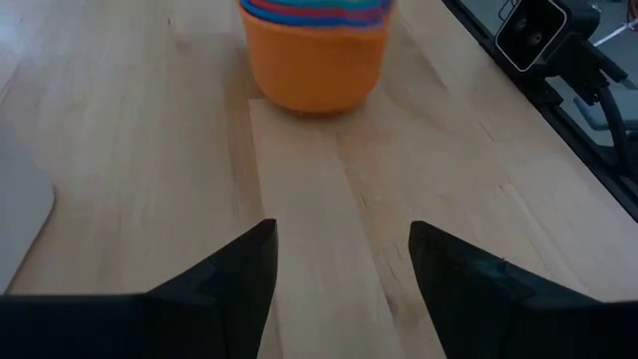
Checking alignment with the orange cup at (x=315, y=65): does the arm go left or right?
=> left
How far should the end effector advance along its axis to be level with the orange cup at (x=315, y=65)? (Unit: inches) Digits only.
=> 2.8
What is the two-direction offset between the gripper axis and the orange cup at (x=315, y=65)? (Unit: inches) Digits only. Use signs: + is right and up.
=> -0.5, 2.2
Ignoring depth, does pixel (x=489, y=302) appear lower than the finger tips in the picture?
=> yes
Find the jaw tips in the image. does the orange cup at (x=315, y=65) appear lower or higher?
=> higher
